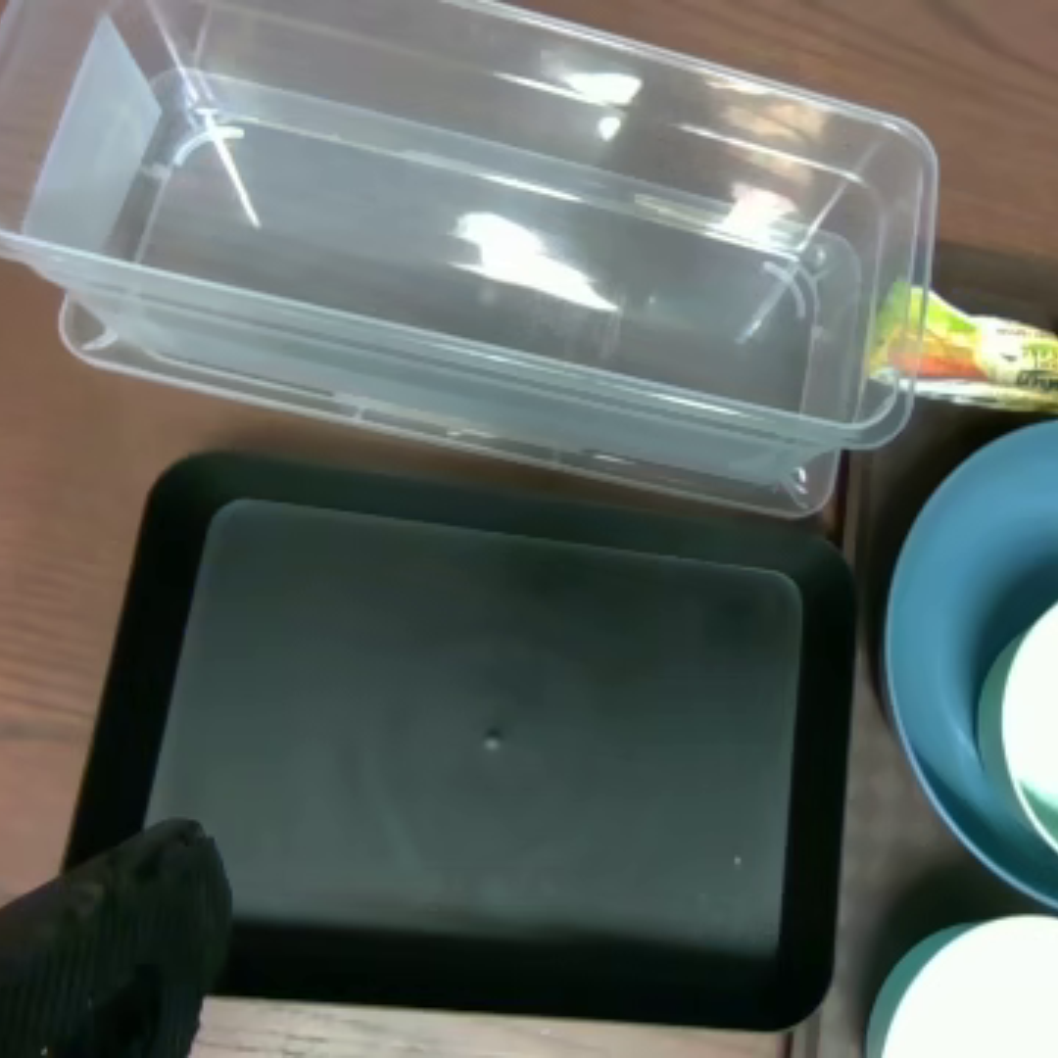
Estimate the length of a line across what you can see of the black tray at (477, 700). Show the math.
Physical size ~ 28.8 cm
Opposite edges: (103, 707), (843, 805)
Size in pixels = sqrt((843 - 103)**2 + (805 - 707)**2) = 746 px
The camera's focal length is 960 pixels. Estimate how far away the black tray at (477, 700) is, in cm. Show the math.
Distance from the camera = focal length * physical size / size in pixels = 960 * 28.8 / 746 = 37.1 cm
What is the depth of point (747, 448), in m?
0.37
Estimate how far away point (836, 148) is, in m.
0.37
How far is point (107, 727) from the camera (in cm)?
34.8
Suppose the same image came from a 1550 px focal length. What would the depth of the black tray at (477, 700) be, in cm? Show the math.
Distance from the camera = focal length * physical size / size in pixels = 1550 * 28.8 / 746 = 59.8 cm
